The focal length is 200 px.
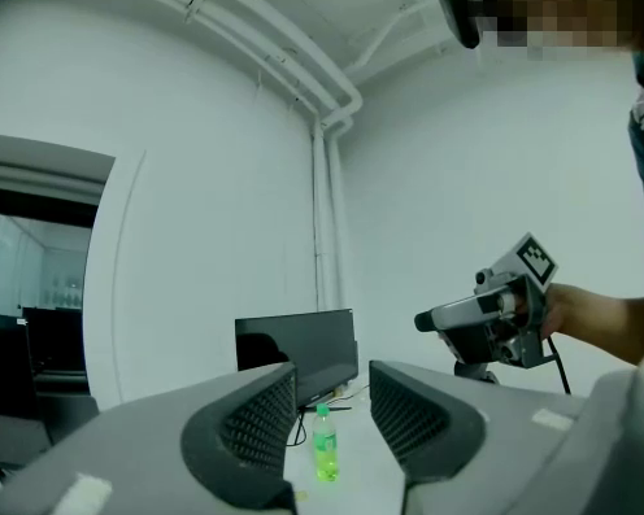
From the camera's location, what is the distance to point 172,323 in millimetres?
585

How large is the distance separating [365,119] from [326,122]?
38.1 centimetres

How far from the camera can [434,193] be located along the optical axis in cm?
114.6

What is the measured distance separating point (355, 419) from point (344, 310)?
503mm

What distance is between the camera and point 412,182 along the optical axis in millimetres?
1248

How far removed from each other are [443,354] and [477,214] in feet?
2.886

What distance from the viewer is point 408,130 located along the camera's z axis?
1313 millimetres

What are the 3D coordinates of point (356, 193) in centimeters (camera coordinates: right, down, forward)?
(26.6, -50.6, 149.9)

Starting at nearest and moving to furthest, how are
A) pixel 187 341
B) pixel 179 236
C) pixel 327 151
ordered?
pixel 187 341, pixel 179 236, pixel 327 151

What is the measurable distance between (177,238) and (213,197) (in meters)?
0.250

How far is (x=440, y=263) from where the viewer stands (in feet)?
3.497

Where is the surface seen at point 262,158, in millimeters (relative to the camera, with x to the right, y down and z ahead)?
(-352, -584, 1087)

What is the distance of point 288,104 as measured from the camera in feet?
4.577

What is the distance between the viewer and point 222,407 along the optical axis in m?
0.060

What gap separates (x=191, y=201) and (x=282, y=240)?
1.623 feet

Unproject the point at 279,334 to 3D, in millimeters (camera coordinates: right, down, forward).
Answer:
(-154, 272, 665)

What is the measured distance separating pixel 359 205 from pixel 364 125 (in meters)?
0.815

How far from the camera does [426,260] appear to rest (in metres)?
1.120

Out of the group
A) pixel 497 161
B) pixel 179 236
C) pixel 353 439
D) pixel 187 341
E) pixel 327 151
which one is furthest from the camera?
pixel 327 151

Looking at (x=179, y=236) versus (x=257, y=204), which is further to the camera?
(x=257, y=204)

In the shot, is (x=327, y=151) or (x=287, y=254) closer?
(x=287, y=254)

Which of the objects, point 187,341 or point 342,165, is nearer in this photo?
point 187,341

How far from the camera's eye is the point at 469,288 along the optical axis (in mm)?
945
